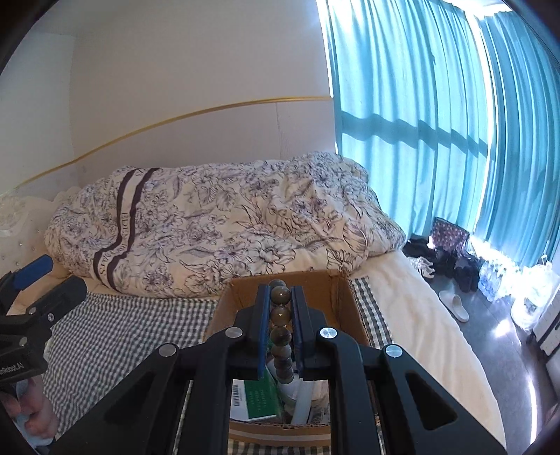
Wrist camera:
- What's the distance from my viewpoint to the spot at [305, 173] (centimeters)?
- Roughly 73.5 cm.
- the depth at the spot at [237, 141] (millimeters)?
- The spot at [237, 141] sits about 1170 mm away.
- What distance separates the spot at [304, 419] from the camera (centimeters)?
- 22.0 cm, roughly.
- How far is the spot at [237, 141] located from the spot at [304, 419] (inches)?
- roughly 50.4 in
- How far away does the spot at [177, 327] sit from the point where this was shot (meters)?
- 0.485 m from the camera.
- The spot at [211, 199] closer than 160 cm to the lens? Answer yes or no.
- Yes.
